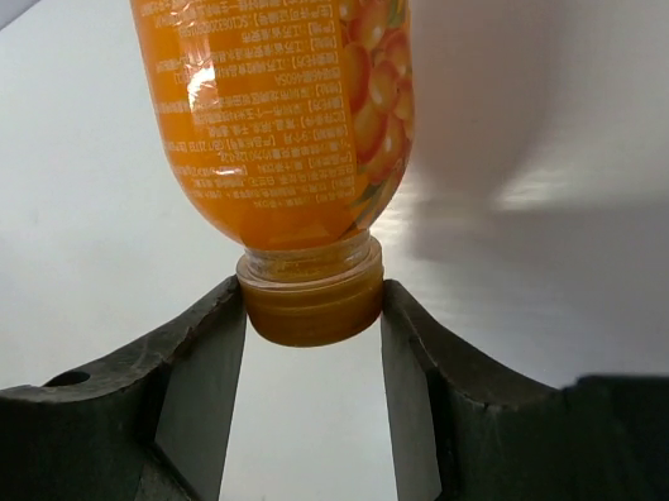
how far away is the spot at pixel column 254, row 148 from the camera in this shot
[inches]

Approximately 3.8 in.

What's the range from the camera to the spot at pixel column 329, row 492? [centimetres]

Estimated at 22.4 cm.

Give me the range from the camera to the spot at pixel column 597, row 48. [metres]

Close to 0.128 m.

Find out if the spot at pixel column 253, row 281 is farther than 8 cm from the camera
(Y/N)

Y.

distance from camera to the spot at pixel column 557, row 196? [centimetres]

The camera is 14.1 cm from the spot at pixel column 557, row 196.

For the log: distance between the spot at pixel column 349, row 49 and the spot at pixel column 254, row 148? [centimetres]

2.6 cm or so.

